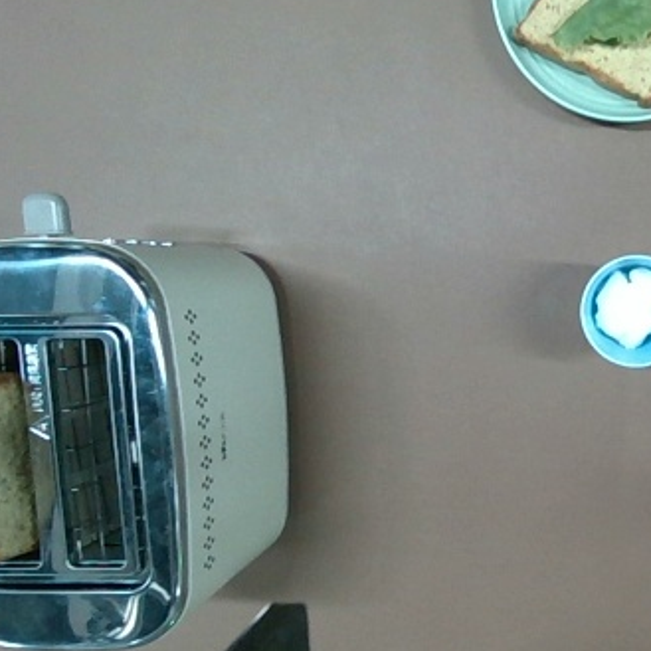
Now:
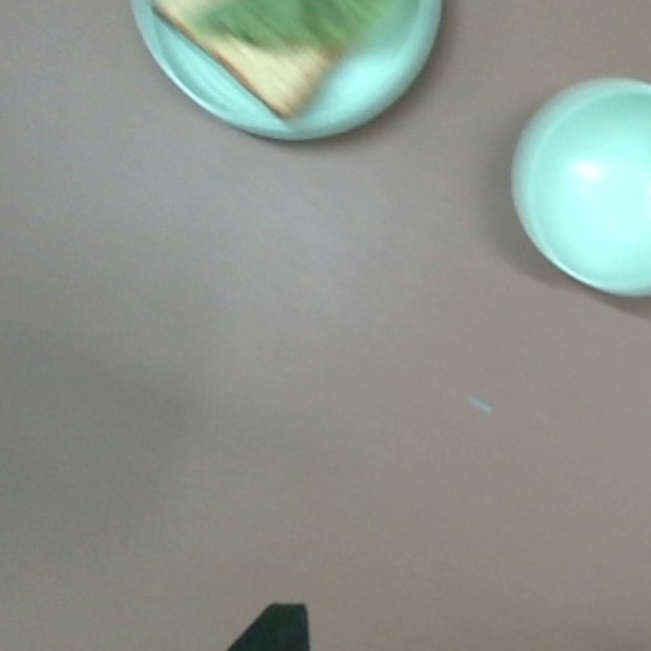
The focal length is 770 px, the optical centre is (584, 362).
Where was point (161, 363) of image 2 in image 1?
[589, 346]
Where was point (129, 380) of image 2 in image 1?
[567, 367]
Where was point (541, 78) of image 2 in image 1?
out of view
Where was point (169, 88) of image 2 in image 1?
[531, 104]
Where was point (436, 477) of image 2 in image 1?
out of view
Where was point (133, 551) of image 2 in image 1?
[607, 505]
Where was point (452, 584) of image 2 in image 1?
out of view
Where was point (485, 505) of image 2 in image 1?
out of view
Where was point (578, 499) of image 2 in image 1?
out of view
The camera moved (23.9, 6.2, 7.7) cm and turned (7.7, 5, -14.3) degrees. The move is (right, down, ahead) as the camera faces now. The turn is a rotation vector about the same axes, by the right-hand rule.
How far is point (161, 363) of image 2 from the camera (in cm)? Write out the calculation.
In image 1: (589, 346)
Lens distortion: small
Without the rotation = (589, 346) rotated by (-7.7, -5, 14.3) degrees = (513, 442)
Disparity in x = 513 − 161 = 352 px
Pixels from centre = 513 − 584 = -71 px
Depth = (focal length × move right − pixels from centre × move ahead) / disparity = (770 × 23.9 − (-71) × 7.7) / 352 = (18403 − (-546.7)) / 352 = 18949.7 / 352 = 53.8 cm
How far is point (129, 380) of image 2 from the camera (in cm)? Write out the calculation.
In image 1: (567, 367)
Lens distortion: small
Without the rotation = (567, 367) rotated by (-7.7, -5, 14.3) degrees = (486, 458)
Disparity in x = 486 − 129 = 357 px
Pixels from centre = 486 − 584 = -98 px
Depth = (focal length × move right − pixels from centre × move ahead) / disparity = (770 × 23.9 − (-98) × 7.7) / 357 = (18403 − (-754.6)) / 357 = 19157.6 / 357 = 53.7 cm
